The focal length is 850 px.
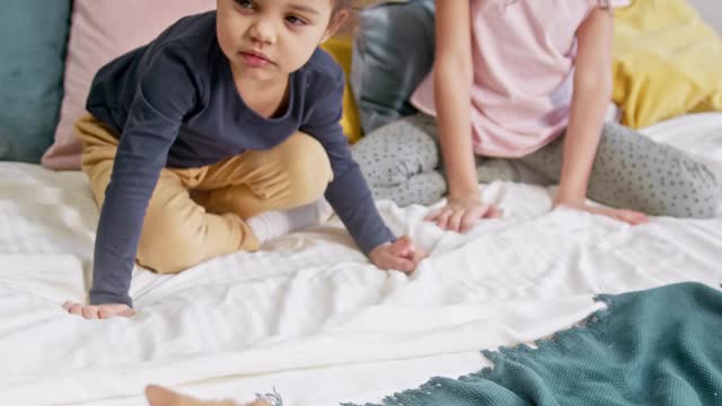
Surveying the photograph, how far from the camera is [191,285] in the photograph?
1.03 m

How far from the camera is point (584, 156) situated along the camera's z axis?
138 centimetres

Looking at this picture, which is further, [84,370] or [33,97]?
[33,97]

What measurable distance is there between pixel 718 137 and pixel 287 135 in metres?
0.82

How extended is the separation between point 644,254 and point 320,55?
0.50 meters

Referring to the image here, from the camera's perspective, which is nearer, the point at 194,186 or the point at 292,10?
the point at 292,10

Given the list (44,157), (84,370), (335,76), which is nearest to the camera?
(84,370)

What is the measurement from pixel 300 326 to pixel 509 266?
1.06 feet

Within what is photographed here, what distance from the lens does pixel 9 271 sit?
3.21ft

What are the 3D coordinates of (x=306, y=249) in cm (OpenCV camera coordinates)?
(-7, 6, 114)

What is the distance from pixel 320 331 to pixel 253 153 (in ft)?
1.22

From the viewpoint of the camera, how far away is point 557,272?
1072mm

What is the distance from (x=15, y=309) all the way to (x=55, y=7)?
0.70 meters

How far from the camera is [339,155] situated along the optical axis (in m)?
1.17

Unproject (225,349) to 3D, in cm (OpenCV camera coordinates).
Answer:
(-13, 14, 84)

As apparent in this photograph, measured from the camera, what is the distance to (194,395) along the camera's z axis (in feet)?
2.44

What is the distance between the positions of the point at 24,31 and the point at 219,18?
1.95 ft

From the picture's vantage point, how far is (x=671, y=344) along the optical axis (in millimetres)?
872

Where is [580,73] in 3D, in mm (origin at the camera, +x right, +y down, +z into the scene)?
(366, -216, 1414)

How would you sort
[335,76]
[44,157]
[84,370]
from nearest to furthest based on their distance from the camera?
[84,370] < [335,76] < [44,157]

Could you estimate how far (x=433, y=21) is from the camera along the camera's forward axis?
1.56 m

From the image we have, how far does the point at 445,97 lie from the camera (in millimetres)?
1388
